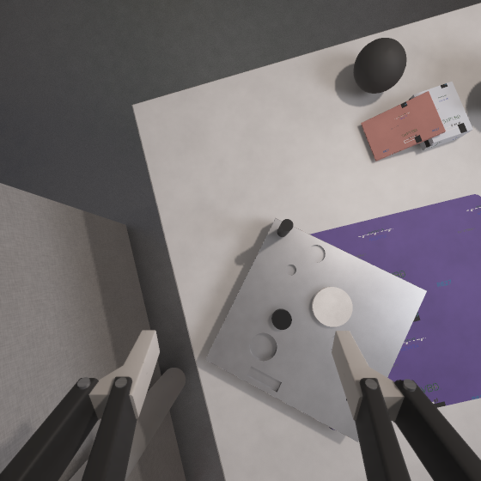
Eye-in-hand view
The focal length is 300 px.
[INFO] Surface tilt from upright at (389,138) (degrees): 68 deg
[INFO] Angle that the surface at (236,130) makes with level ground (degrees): 0 deg
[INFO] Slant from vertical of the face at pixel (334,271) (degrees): 90 deg
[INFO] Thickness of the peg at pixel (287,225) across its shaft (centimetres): 1.4 cm
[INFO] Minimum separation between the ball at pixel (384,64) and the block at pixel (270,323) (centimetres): 21.9 cm
